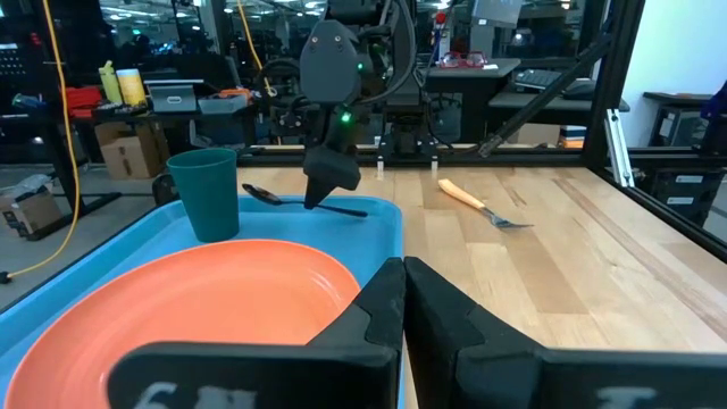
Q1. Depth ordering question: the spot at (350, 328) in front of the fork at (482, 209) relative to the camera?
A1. Yes.

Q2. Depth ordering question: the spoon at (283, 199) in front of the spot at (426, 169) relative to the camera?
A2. Yes.

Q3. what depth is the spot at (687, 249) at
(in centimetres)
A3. About 45 centimetres.

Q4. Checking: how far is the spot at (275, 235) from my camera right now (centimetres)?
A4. About 50 centimetres.

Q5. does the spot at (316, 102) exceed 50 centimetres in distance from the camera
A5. No.

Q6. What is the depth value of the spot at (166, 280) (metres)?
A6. About 0.37 metres.

